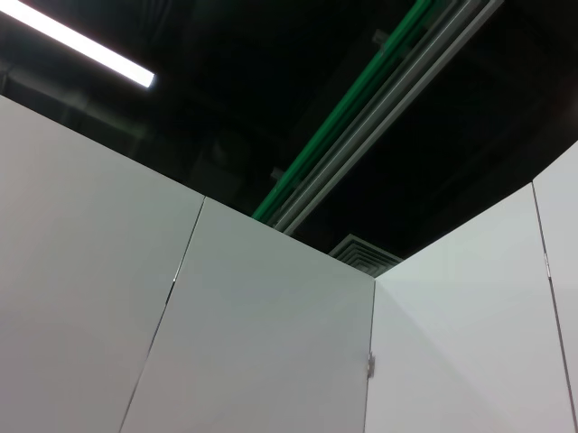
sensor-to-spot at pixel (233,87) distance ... 2.64 m.
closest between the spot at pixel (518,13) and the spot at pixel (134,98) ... The spot at pixel (518,13).
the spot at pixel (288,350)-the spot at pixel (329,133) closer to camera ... The spot at pixel (288,350).
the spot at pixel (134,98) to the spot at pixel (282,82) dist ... 0.77 m.
